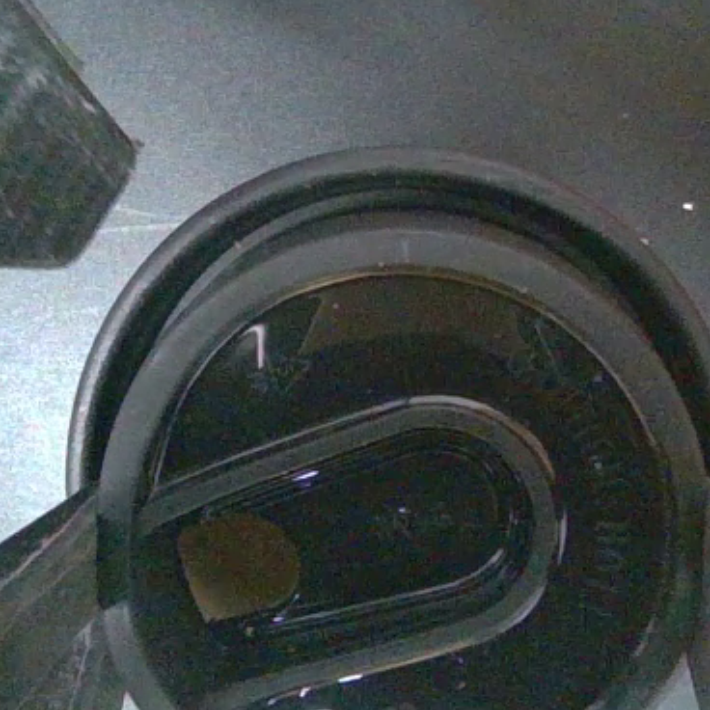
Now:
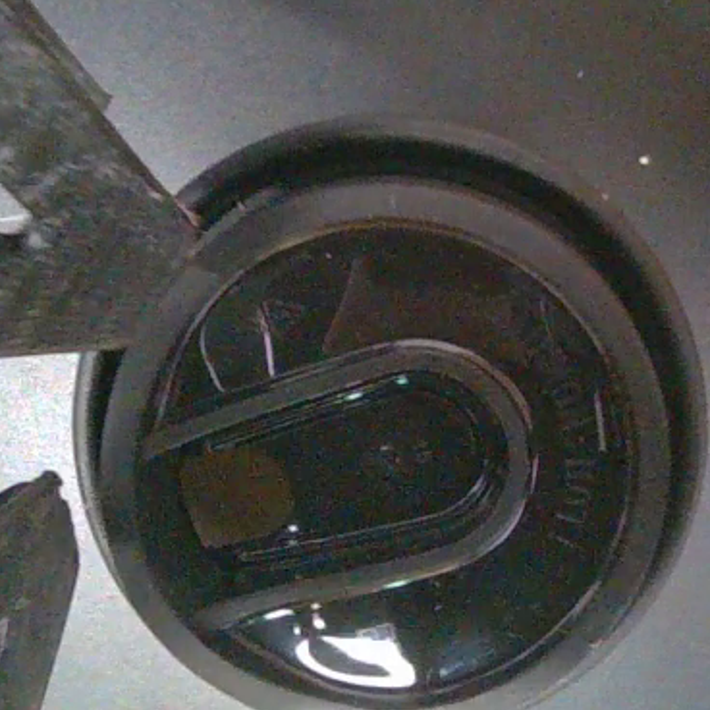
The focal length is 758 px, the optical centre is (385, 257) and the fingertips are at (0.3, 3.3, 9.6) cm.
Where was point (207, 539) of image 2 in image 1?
[209, 613]
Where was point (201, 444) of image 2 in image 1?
[200, 514]
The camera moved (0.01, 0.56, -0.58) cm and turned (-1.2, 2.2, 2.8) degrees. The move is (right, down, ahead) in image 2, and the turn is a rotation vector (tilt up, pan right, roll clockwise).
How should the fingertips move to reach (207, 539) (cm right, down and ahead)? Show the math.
In image 1: (209, 613)
Lens distortion: small
Without the rotation = (209, 613) rotated by (1.2, -2.2, -2.8) degrees = (197, 606)
Disparity in y = 606 − 539 = 67 px
Pixels from centre = 606 − 257 = 349 px
Depth = (focal length × move down − pixels from centre × move ahead) / disparity = (758 × 0.56 − 349 × (-0.58)) / 67 = (424.48 − (-202.42)) / 67 = 626.9 / 67 = 9.4 cm
Right of the camera = (x − centre x) × depth / focal length = (207 − 385) × 9.4 / 758 = -2.2 cm
Down from the camera = (y − centre y) × depth / focal length = (539 − 257) × 9.4 / 758 = 3.5 cm
From the fingertips = (right, down, depth) − fingertips = (-2.2, 3.5, 9.4) − (0.3, 3.3, 9.6) = (-2.5, 0.2, -0.2) cm
Would the fingertips close on that exact spot? maybe
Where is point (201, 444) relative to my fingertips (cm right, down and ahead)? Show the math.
In image 1: (200, 514)
Lens distortion: small
Without the rotation = (200, 514) rotated by (1.2, -2.2, -2.8) degrees = (183, 508)
Disparity in y = 508 − 444 = 64 px
Pixels from centre = 508 − 257 = 251 px
Depth = (focal length × move down − pixels from centre × move ahead) / disparity = (758 × 0.56 − 251 × (-0.58)) / 64 = (424.48 − (-145.58)) / 64 = 570.06 / 64 = 8.9 cm
Right of the camera = (x − centre x) × depth / focal length = (201 − 385) × 8.9 / 758 = -2.2 cm
Down from the camera = (y − centre y) × depth / focal length = (444 − 257) × 8.9 / 758 = 2.2 cm
From the fingertips = (right, down, depth) − fingertips = (-2.2, 2.2, 8.9) − (0.3, 3.3, 9.6) = (-2.5, -1.1, -0.7) cm
Would the fingertips close on that exact spot? maybe
